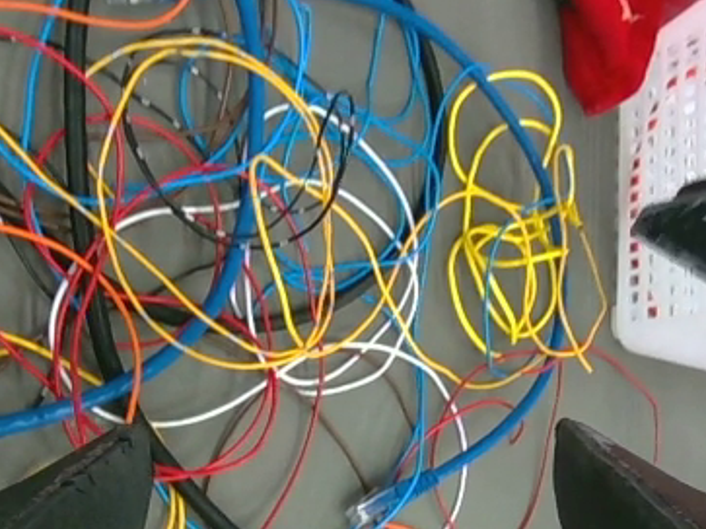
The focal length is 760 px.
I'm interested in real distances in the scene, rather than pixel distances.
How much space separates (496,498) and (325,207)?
18.0 cm

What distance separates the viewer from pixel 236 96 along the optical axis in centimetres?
30.4

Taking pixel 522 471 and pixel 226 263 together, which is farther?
pixel 522 471

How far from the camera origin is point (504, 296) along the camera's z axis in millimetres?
405

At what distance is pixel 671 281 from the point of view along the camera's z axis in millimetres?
431

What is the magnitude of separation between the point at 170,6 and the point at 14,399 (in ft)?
0.504

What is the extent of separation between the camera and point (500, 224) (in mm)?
408

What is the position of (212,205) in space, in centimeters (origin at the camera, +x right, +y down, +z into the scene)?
(-5.2, -2.2, 28.7)

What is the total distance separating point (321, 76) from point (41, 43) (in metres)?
0.131

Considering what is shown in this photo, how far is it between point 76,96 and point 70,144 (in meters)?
0.017

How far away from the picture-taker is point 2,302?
0.236m

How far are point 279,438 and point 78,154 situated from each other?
13.1 centimetres

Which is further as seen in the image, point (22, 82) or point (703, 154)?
point (703, 154)

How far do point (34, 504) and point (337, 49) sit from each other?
28.0cm

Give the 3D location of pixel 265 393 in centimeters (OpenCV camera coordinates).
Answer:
(-3.4, 5.0, 29.2)

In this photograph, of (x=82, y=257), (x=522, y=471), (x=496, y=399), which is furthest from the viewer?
(x=522, y=471)

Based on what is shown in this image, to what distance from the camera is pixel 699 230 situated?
0.285m

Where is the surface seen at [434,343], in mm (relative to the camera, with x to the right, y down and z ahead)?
(39, 38, 366)

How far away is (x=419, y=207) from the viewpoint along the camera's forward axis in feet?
1.201

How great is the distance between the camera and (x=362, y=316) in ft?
1.103

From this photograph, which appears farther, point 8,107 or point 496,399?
point 496,399

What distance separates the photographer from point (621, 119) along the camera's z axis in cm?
49.4

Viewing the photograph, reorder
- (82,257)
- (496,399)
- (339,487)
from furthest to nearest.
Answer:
(496,399), (339,487), (82,257)
